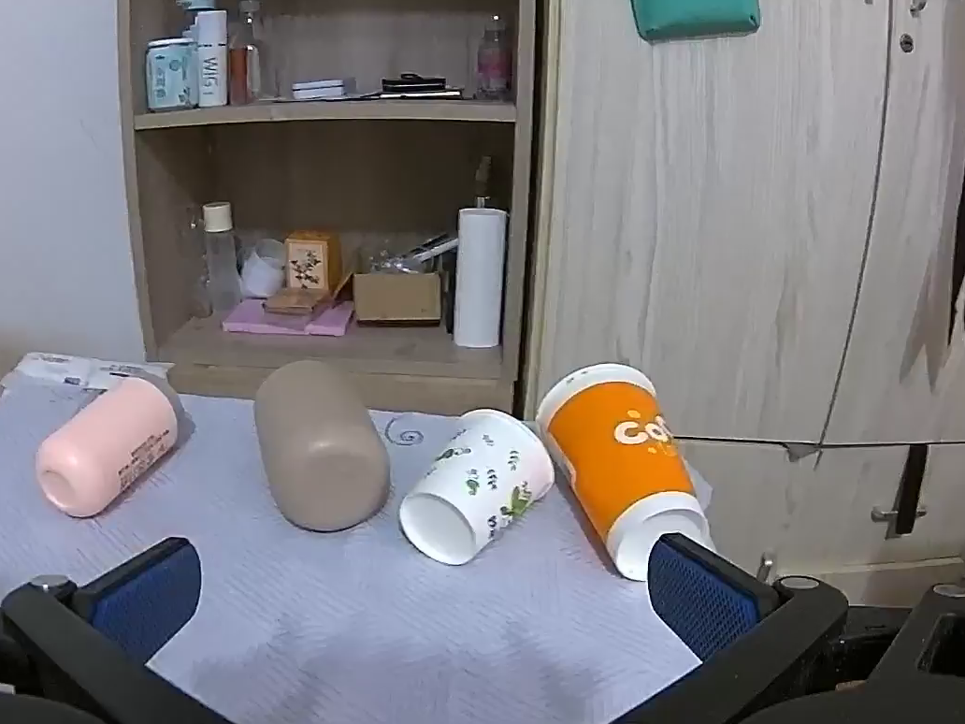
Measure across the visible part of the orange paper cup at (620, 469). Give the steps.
True size ≈ 6.8 cm
Opposite edges: (575, 492), (674, 443)
Apparent size = √((674 - 575)² + (492 - 443)²) = 110 px
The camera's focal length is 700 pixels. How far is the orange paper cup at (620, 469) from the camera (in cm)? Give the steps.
Distance = focal length · true size / apparent size = 700 · 6.8 / 110 = 43.3 cm
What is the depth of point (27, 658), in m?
0.07
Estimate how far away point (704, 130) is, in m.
0.63
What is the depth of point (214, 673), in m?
0.31
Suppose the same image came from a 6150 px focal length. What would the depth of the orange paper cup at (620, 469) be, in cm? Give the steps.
Distance = focal length · true size / apparent size = 6150 · 6.8 / 110 = 380.2 cm
